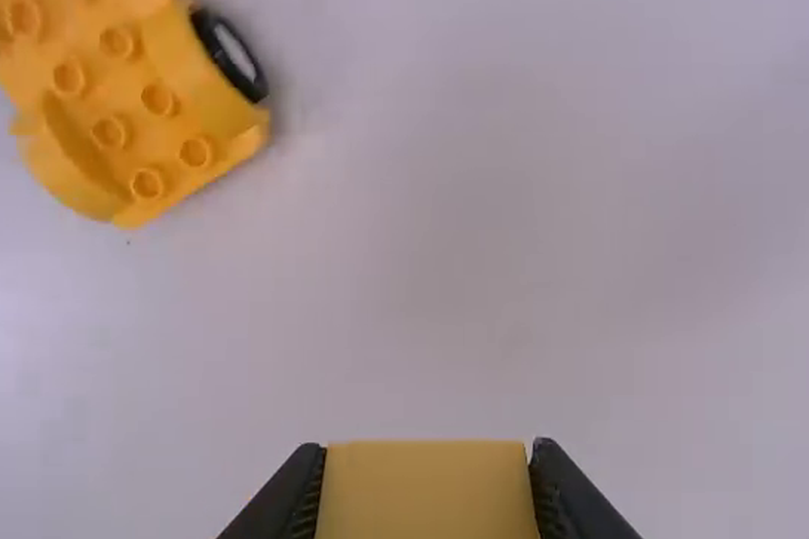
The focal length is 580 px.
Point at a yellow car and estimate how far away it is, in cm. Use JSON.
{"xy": [134, 86], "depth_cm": 14.3}
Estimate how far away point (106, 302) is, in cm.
18.5
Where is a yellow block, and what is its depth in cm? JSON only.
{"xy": [425, 521], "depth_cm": 8.3}
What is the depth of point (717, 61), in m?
0.159
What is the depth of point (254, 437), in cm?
20.0
